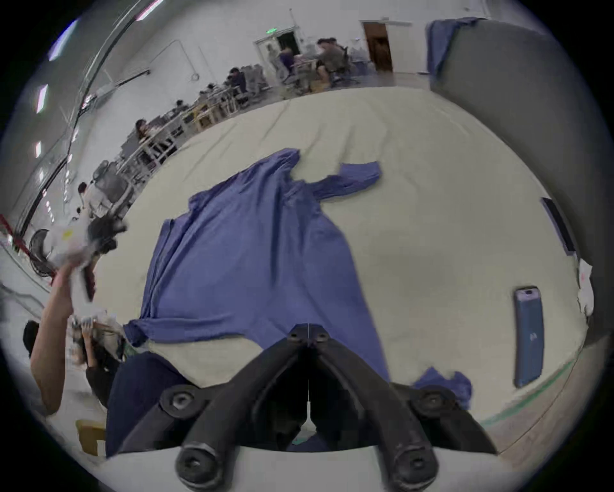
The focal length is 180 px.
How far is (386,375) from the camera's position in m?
0.165

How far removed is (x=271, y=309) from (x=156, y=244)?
0.467m

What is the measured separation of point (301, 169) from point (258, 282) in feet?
0.953

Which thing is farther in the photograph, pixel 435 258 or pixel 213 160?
pixel 213 160

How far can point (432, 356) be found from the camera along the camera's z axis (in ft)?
0.522

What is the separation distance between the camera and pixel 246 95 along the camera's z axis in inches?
132.02

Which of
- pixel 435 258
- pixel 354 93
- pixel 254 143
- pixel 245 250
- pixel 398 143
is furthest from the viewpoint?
pixel 354 93

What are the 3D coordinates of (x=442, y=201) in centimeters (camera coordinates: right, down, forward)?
(25.4, -8.4, 27.2)

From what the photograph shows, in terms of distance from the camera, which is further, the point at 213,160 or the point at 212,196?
the point at 213,160

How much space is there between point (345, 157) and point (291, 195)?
0.177 m

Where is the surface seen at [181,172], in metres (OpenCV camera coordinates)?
(-0.626, -0.366, 0.717)

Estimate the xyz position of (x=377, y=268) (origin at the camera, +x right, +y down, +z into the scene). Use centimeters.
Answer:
(10.0, 3.2, 24.3)

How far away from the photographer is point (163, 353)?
24.5 cm

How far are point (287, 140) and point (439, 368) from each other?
2.217 feet

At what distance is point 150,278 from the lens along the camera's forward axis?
0.369m

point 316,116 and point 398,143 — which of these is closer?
point 398,143

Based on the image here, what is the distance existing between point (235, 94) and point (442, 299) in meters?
5.457

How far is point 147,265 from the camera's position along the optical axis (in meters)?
0.407

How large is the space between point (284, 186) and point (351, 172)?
0.149m

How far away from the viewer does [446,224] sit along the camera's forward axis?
24.6 centimetres

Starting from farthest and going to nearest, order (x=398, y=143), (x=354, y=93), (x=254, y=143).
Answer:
(x=354, y=93) > (x=254, y=143) > (x=398, y=143)

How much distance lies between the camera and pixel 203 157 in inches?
28.15

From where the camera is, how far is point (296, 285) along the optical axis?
258 millimetres
